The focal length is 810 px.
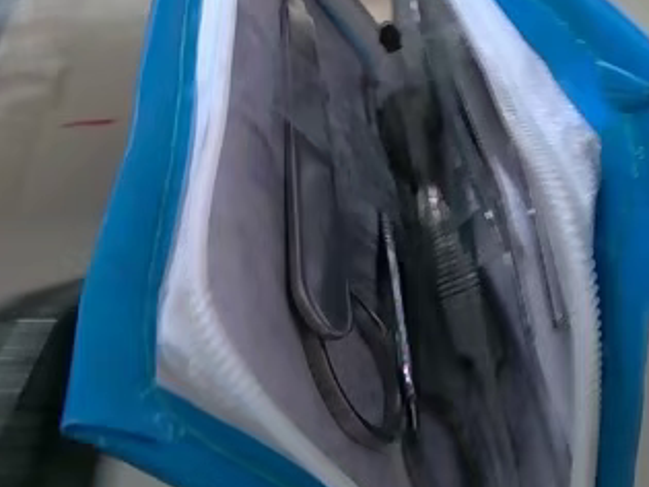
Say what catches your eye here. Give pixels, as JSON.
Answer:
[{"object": "instruments", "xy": [404, 291]}]

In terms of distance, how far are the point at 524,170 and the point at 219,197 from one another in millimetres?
34

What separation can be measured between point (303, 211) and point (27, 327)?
1.85 inches

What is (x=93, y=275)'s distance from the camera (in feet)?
0.246

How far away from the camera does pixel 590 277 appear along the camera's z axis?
7.7 centimetres

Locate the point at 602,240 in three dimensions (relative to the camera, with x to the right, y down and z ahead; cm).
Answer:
(2.6, 0.0, 7.6)

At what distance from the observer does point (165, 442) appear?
68 mm

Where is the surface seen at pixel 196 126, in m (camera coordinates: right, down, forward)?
(-0.016, -0.015, 0.102)

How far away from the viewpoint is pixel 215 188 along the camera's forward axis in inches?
3.62

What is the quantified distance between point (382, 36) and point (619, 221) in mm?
119

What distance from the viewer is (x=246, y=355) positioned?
75 millimetres

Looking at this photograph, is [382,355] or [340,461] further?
[382,355]

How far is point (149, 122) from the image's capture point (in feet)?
0.337

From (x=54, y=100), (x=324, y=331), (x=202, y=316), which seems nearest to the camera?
(x=202, y=316)

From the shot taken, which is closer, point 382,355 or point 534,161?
point 534,161

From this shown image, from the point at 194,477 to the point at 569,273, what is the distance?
0.040 metres

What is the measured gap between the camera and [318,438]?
3.12 inches

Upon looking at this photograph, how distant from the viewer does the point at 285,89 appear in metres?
0.134
